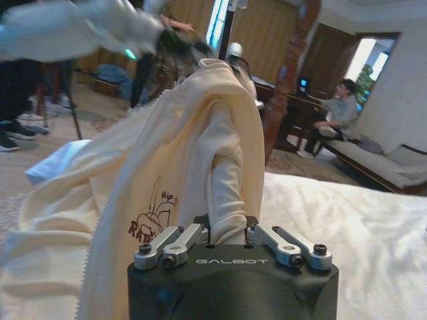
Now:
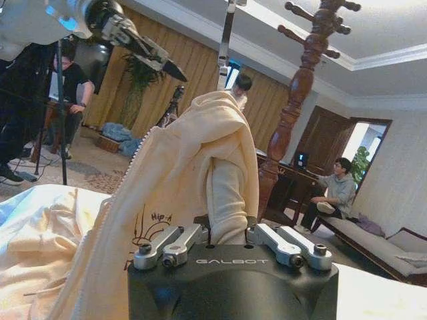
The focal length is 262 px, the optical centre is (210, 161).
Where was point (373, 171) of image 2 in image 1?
[378, 90]
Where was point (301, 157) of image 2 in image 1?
[303, 82]
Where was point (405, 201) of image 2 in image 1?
[406, 118]
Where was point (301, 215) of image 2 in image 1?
[304, 140]
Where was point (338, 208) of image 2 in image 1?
[340, 131]
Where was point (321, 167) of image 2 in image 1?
[324, 90]
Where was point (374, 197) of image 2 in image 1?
[376, 117]
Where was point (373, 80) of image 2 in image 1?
out of view
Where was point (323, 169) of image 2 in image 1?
[325, 92]
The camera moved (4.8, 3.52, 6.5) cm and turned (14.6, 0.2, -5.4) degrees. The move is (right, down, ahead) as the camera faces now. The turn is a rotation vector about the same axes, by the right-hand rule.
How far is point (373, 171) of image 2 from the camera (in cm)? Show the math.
In image 1: (378, 90)
Lens distortion: small
With the camera's turn undone = (378, 90) rotated by (-14.6, -0.2, 5.4) degrees = (375, 174)
Shift in y = 174 - 171 = 3 px, too small to triangulate
Depth by eye: about 416.3 cm
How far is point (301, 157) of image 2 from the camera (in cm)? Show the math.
In image 1: (303, 82)
Lens distortion: small
With the camera's turn undone = (303, 82) rotated by (-14.6, -0.2, 5.4) degrees = (302, 160)
Shift in y = 160 - 157 = 3 px, too small to triangulate
Depth by eye: about 377.5 cm
